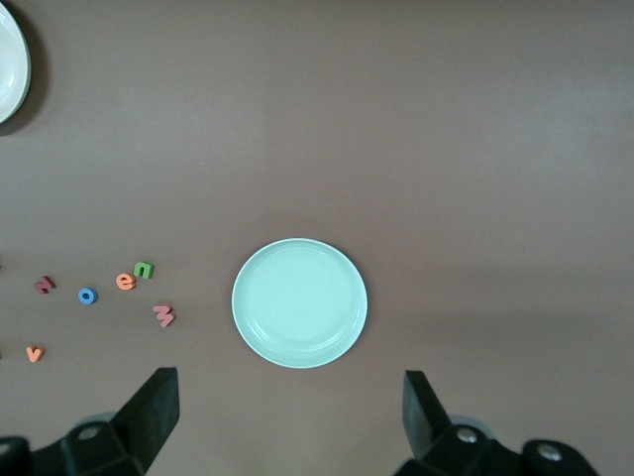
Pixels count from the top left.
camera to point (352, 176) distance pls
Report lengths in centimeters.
55.2
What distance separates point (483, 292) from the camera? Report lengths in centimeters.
56.7
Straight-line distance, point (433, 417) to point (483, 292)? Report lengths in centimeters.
49.9
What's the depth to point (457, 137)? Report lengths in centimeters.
53.6
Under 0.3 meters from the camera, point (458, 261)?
nope
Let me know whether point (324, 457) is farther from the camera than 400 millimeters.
yep
